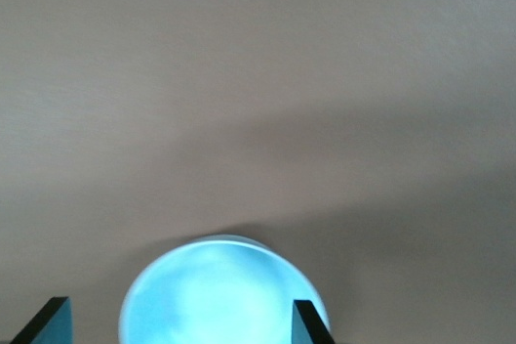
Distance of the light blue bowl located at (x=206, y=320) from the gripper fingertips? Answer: 10.9 cm
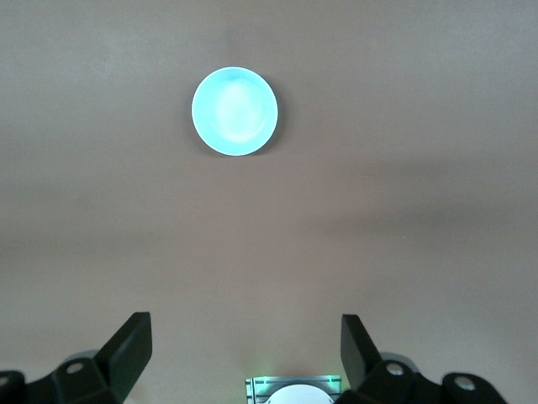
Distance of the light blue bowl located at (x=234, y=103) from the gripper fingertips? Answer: 39.4 cm
